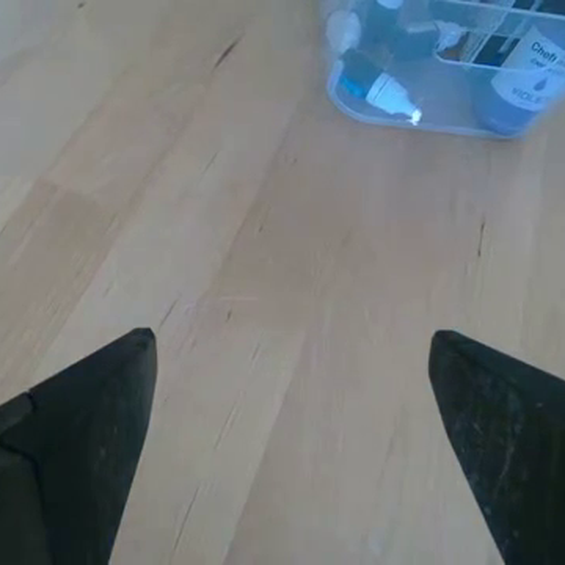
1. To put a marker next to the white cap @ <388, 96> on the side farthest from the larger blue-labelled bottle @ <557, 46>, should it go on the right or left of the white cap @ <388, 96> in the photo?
Left.
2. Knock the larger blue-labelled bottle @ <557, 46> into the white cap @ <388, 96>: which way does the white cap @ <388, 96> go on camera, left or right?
Left.
